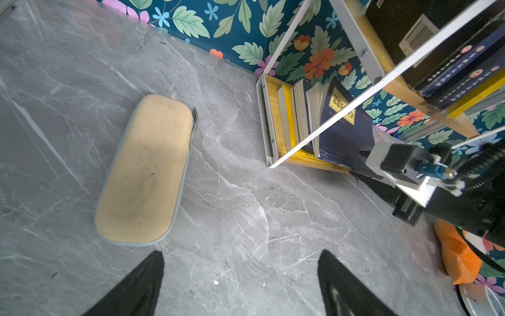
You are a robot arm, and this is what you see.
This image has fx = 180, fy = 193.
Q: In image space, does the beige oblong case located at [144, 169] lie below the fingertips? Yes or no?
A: no
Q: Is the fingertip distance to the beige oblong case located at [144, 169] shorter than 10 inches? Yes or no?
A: yes
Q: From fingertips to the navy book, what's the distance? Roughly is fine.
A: 14 inches
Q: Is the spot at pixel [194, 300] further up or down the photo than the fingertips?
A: down
